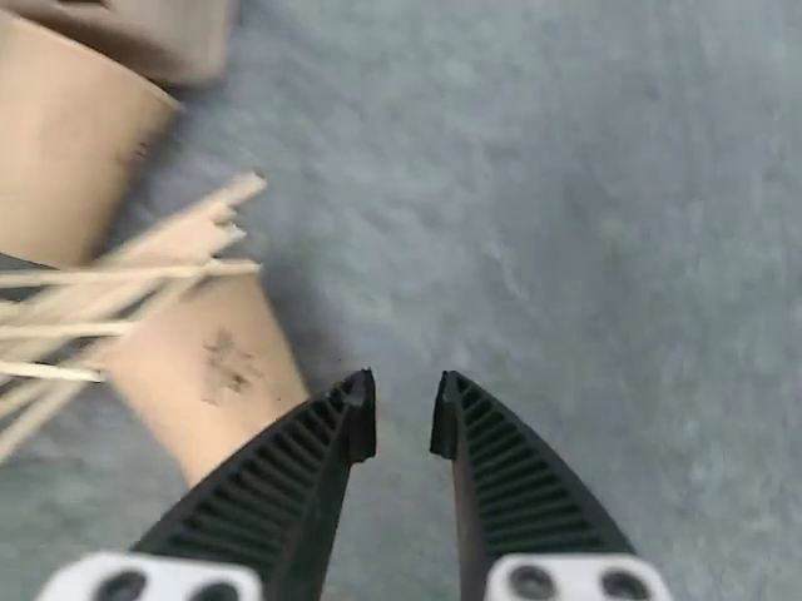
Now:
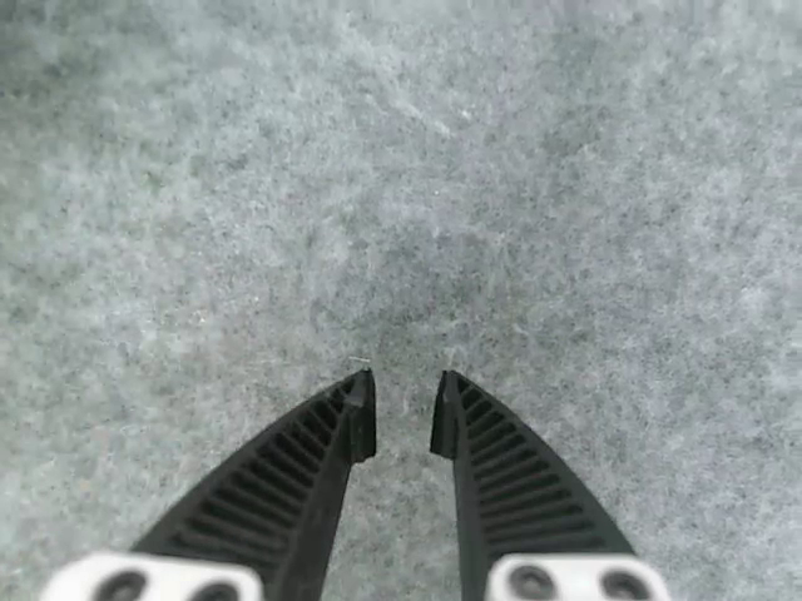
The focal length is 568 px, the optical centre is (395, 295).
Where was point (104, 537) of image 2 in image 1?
hidden
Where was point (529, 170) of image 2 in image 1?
[568, 312]
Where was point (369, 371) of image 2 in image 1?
on the gripper
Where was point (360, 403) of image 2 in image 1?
on the gripper
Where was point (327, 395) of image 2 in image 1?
on the gripper
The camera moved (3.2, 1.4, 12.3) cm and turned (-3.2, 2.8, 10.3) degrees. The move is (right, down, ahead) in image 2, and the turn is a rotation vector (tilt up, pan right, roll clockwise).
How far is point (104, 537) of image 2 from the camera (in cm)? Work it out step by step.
Match in image 1: hidden, so can't triangulate
Estimated depth ≈ 14.6 cm
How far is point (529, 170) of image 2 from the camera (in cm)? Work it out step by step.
Match in image 1: (568, 312)
Lens distortion: small
Corrected for the turn = (568, 312) rotated by (3.2, -2.8, -10.3) degrees = (536, 252)
Parallax in y = 252 - 170 = 82 px
Pixels from centre = 252 - 295 = -43 px
Depth = (focal length · move down - pixels from centre · move ahead) / parallax = (568 · 1.4 - (-43) · 12.3) / 82 = (795.2 - (-528.9)) / 82 = 1324.1 / 82 = 16.1 cm
